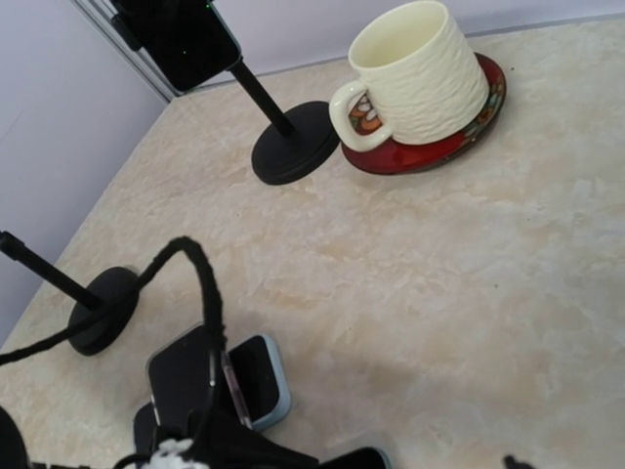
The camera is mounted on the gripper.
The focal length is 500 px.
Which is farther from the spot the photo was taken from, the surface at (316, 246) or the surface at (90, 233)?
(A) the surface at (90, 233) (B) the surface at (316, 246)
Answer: A
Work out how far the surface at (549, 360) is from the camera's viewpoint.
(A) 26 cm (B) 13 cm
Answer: A
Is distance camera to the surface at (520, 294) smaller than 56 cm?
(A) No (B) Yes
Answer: B
